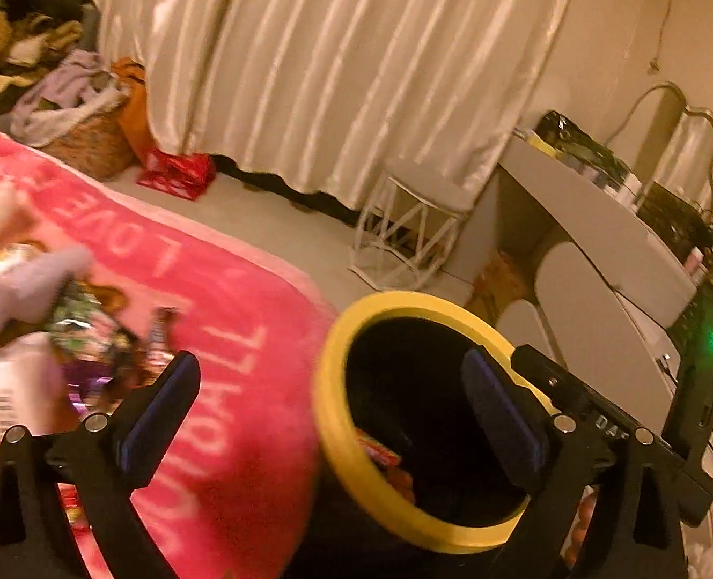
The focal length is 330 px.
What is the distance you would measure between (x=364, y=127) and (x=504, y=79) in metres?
0.614

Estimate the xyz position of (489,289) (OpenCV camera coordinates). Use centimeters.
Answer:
(51.6, 0.5, 120.9)

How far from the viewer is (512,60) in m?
0.952

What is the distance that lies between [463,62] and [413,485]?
1.361m

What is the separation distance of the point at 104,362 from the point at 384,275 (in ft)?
3.958

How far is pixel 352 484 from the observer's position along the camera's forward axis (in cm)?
18.3

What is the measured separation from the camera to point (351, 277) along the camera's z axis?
1.281 m

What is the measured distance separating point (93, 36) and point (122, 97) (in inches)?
23.80

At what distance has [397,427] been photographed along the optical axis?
45.7 cm

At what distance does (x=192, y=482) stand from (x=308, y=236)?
49.55 inches

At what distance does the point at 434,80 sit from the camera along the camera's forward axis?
43.07 inches

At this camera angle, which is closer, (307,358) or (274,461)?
(274,461)

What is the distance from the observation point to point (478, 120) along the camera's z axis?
44.33 inches

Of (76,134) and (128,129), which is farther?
(128,129)

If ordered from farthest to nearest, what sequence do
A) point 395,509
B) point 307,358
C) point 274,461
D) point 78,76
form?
point 78,76, point 307,358, point 274,461, point 395,509

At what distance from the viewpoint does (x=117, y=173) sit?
1.112 m

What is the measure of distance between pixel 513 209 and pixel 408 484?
4.239 ft

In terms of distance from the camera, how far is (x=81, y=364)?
14.9 cm

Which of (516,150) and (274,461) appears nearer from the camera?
(274,461)

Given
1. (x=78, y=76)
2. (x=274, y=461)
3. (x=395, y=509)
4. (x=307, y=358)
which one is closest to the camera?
(x=395, y=509)

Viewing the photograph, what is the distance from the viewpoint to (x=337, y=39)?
0.981 m

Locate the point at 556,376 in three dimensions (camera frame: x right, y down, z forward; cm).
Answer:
(11.6, 5.2, 16.2)

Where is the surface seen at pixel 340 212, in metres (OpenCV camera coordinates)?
(-0.073, -0.360, 1.509)
